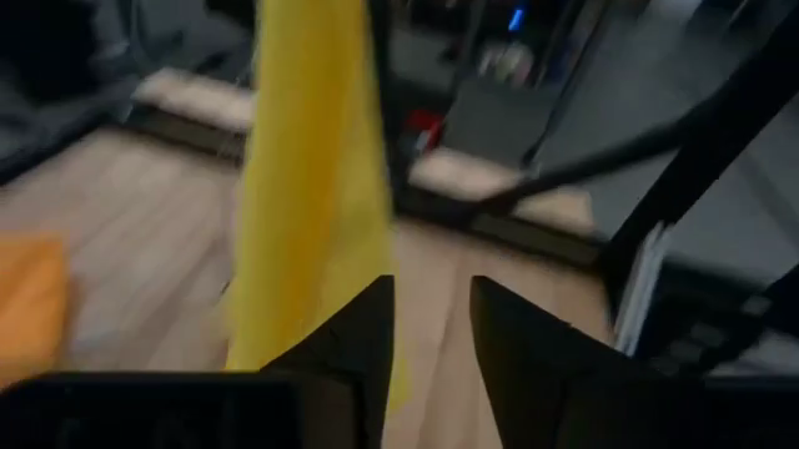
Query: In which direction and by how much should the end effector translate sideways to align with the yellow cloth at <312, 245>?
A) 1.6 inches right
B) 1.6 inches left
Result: B)
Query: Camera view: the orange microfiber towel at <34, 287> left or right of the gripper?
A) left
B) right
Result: A)
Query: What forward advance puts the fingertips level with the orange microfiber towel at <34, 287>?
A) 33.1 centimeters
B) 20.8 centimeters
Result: B)
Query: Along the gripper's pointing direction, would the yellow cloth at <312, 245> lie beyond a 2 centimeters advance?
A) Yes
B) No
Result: A)
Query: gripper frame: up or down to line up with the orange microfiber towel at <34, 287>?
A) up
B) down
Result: B)
